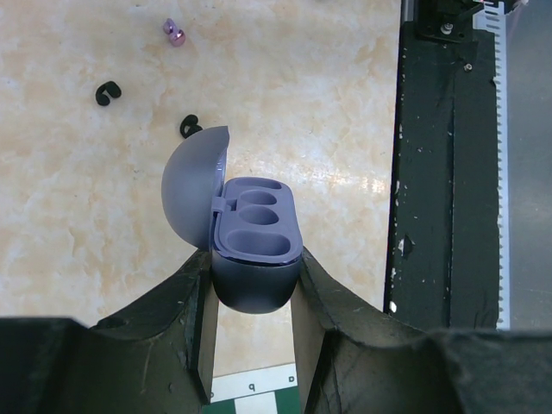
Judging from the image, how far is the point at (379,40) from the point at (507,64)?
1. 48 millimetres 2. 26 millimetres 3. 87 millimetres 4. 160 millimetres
4.
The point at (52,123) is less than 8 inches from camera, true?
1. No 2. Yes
1.
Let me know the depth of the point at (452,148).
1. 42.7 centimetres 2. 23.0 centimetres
1.
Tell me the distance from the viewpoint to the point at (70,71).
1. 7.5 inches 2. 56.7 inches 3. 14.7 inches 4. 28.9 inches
3.
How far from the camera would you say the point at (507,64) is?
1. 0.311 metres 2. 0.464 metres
2.
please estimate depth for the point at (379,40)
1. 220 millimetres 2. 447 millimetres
2.
